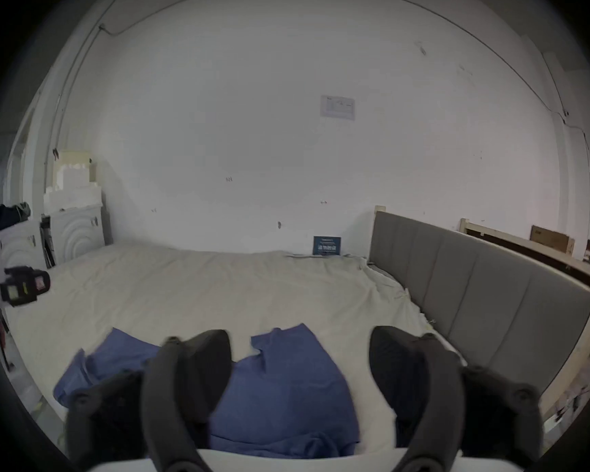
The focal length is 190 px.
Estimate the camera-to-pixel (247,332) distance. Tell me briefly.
Looks like 47.7cm.
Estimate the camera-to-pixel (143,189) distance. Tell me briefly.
Looks like 118.4cm.
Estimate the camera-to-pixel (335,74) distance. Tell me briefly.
Looks like 98.8cm.
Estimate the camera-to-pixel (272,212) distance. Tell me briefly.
Looks like 119.9cm.
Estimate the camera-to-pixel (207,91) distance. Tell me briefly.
Looks like 102.7cm.
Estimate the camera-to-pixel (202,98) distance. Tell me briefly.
Looks like 103.9cm.
